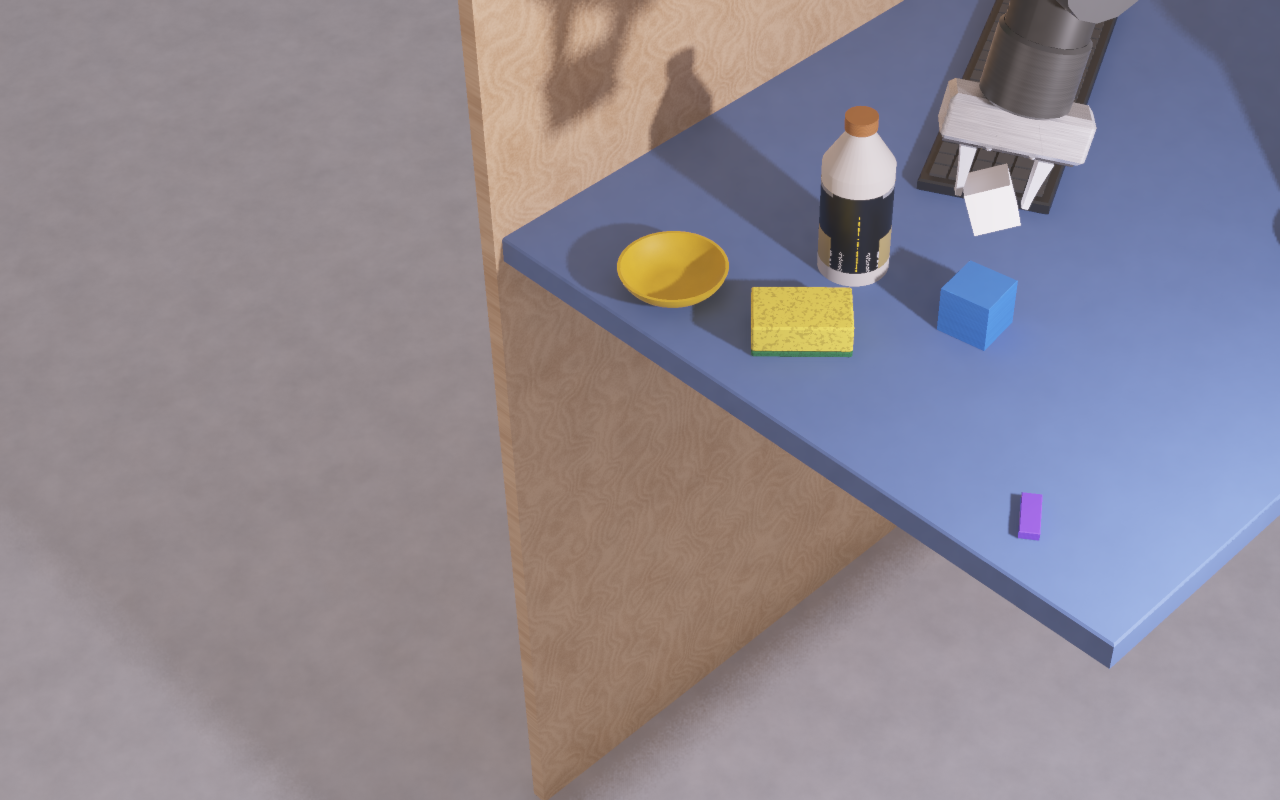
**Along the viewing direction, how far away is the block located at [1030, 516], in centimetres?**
168

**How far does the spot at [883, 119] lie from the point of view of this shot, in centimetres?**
211

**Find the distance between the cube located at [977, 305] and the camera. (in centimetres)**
181

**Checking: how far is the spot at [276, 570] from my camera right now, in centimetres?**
288

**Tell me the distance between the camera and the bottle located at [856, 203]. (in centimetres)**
185

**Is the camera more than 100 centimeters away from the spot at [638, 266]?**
yes

